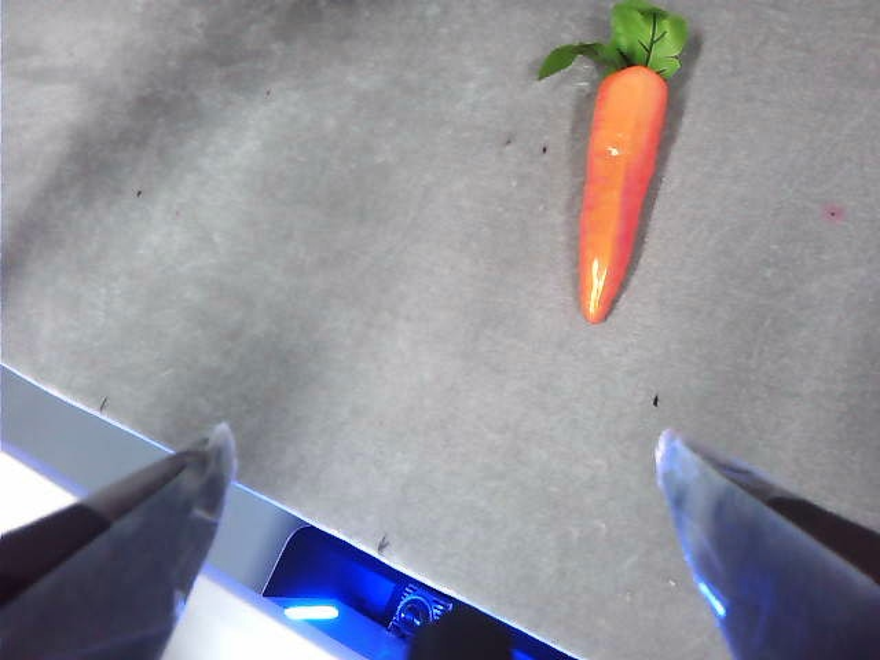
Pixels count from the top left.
(1) Is the carrot @ (640, 55) within a radius of 0.2 metres around the gripper fingertips?
Solution: no
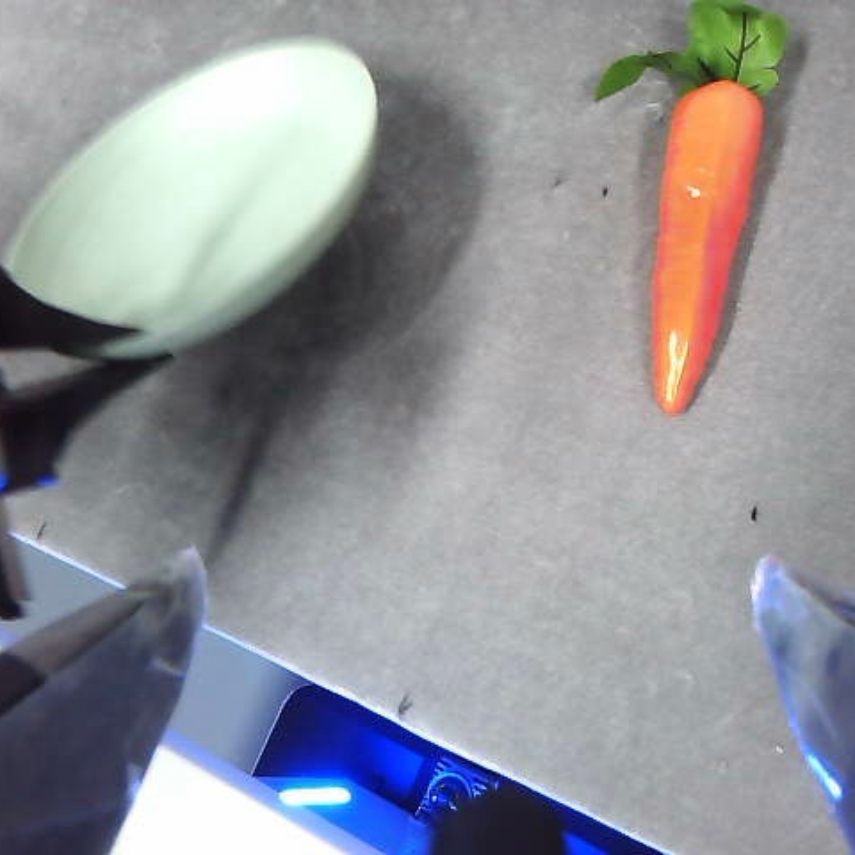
(2) Is the carrot @ (727, 66) within a radius of 0.2 metres around the gripper fingertips?
Solution: no
